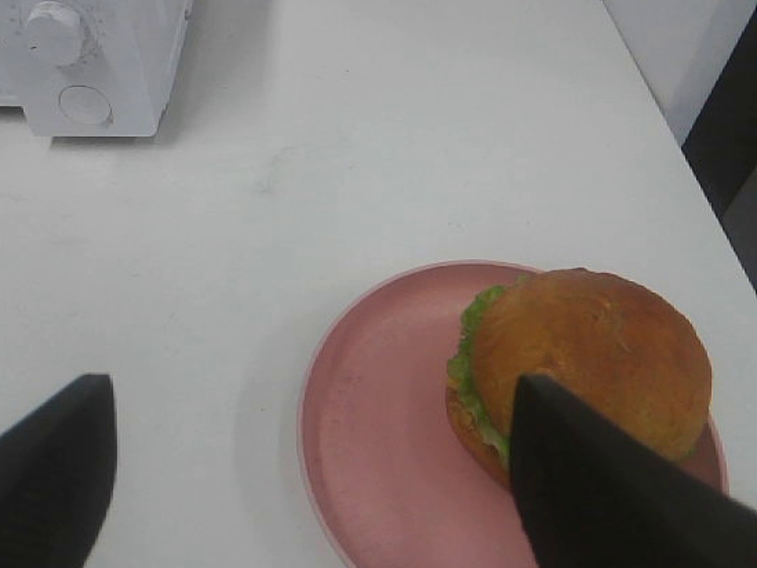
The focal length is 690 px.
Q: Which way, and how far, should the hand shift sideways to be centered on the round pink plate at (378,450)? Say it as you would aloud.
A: four centimetres right
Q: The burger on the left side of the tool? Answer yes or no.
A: no
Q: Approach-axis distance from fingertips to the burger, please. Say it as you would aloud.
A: fourteen centimetres
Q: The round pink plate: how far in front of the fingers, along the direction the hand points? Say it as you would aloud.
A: twenty centimetres
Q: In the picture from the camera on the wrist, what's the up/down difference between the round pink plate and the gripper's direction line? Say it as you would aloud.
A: sixteen centimetres down
